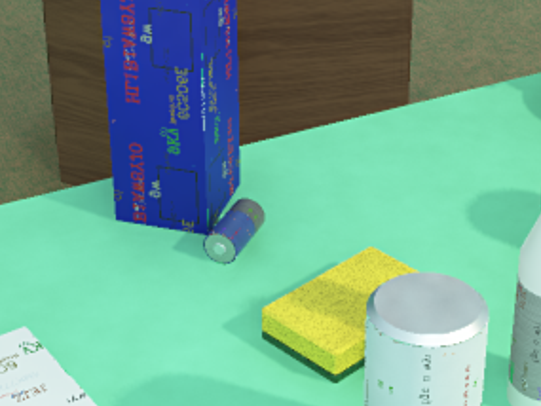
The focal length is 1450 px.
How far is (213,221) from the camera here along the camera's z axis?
3.496 feet

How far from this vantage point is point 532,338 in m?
0.852

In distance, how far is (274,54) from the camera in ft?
9.039

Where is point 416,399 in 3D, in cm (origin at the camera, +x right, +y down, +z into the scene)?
(7.8, 10.4, 77.0)

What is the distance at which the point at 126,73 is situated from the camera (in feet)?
3.301

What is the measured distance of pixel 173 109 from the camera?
1.010m

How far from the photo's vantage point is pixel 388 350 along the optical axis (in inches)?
30.03

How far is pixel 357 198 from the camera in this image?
110.0 cm

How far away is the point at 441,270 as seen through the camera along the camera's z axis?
1.017 meters

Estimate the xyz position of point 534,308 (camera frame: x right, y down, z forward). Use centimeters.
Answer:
(15.4, 6.2, 84.1)

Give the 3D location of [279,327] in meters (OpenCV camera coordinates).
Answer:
(0.006, 0.080, 0.931)

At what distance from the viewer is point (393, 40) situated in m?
2.788
